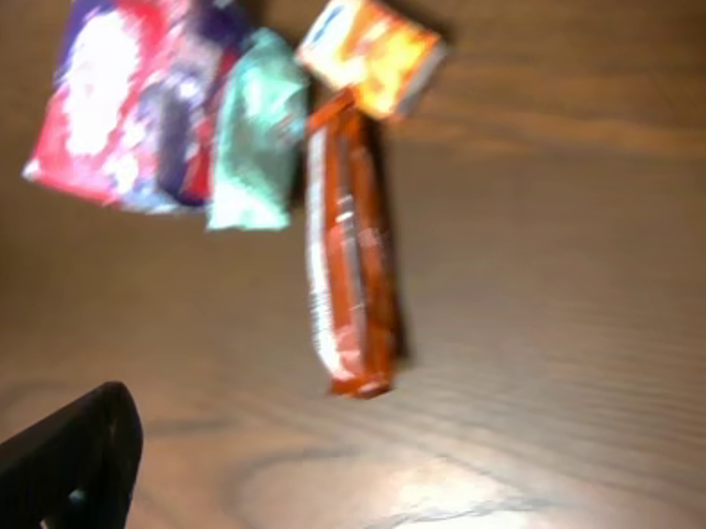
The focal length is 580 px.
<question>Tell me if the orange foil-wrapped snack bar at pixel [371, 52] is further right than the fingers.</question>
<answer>no</answer>
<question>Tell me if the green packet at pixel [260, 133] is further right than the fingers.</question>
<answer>no</answer>
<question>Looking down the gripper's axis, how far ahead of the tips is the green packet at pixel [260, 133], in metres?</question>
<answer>The green packet at pixel [260, 133]: 0.260 m.</answer>
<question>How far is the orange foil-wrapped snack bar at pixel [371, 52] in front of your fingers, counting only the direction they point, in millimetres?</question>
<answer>It's 258 mm.</answer>
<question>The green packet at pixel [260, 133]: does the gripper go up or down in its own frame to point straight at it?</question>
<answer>The gripper should go down.</answer>
